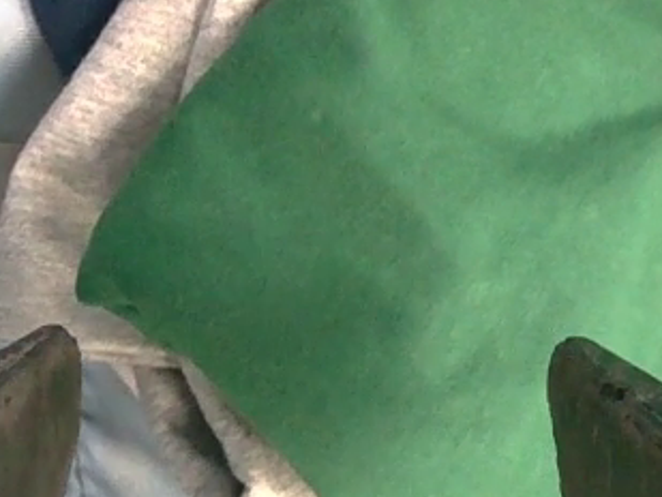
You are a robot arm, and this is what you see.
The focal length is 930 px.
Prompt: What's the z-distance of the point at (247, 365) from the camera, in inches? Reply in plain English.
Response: The estimated depth of the point at (247, 365) from the camera is 6.5 inches.

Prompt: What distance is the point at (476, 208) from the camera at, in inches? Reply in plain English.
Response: The point at (476, 208) is at a depth of 7.2 inches.

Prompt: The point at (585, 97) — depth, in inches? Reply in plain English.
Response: The estimated depth of the point at (585, 97) from the camera is 7.6 inches.

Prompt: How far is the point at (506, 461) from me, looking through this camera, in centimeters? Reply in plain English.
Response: Relative to the camera, the point at (506, 461) sits at a depth of 19.3 centimeters.

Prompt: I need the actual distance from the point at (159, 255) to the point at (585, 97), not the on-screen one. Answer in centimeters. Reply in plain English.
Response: As the crow flies, the point at (159, 255) to the point at (585, 97) is 9.5 centimeters.

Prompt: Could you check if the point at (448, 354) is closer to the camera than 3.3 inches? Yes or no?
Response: No

